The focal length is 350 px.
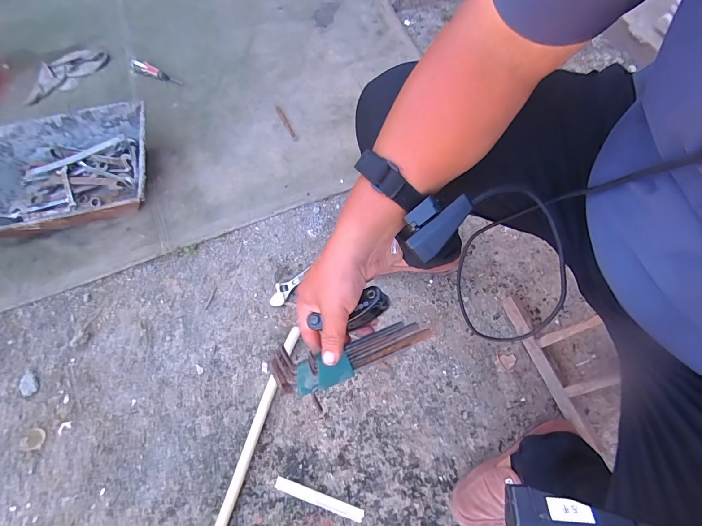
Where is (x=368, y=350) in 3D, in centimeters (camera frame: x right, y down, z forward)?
(2.1, 10.0, 39.2)

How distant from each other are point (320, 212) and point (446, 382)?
49.1 centimetres

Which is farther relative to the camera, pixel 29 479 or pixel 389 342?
pixel 29 479

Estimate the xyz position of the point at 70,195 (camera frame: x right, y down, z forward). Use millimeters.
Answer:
(-669, -160, 881)

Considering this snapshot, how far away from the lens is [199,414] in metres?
0.718

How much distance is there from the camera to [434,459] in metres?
0.657

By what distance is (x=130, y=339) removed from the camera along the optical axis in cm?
78.5

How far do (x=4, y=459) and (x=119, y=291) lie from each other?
367mm

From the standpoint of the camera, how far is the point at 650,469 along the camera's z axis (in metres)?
0.284

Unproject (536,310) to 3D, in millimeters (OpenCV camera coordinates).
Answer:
(411, 106, 744)

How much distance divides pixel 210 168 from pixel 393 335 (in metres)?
0.730

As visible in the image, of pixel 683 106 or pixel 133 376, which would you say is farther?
pixel 133 376

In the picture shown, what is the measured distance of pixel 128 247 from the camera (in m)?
0.857

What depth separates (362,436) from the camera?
681mm

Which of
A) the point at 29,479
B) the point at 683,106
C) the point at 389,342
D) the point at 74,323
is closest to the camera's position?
the point at 683,106

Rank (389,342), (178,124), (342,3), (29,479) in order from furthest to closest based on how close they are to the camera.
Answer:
1. (342,3)
2. (178,124)
3. (29,479)
4. (389,342)

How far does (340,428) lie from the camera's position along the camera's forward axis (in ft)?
2.258

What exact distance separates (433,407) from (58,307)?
0.859 metres

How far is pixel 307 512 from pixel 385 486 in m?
0.150

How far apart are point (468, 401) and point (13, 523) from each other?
2.868 ft

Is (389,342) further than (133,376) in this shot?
No

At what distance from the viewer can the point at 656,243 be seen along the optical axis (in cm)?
23.5

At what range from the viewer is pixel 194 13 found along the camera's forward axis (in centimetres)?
111.2
